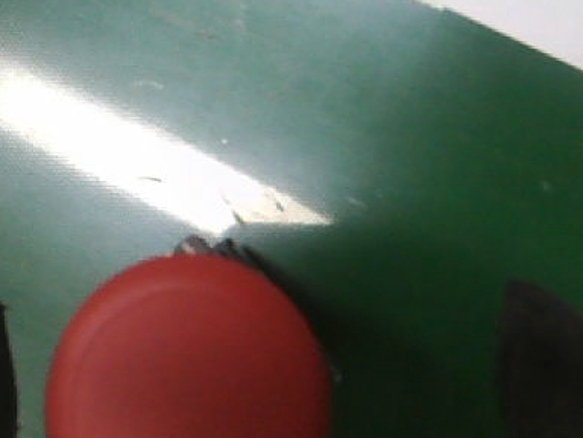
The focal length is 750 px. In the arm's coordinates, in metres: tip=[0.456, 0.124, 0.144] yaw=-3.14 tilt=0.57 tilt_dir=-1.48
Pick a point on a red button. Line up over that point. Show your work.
Red button: pixel (189, 393)
Spot straight below the gripper: (266, 350)
Gap right in the image ≈ -0.009 m
Gap up in the image ≈ -0.005 m
Image right, in the arm's axes = (cos(yaw), sin(yaw)) = (cos(-3.14), sin(-3.14)) = (-1.000, -0.002)
Image up, in the arm's axes = (-sin(yaw), cos(yaw)) = (0.002, -1.000)
Move = gap right × image right + gap up × image up = -0.009 × (-1.000, -0.002) + (-0.005) × (0.002, -1.000) = (0.009, 0.005) m
Target = tip + move = (0.456, 0.124) + (0.009, 0.005) = (0.465, 0.129) m
Distance to move = √(0.009² + 0.005²) = 0.010 m
Lined up to begin with (within 0.02 m)? 0.010 < 0.02, so yes
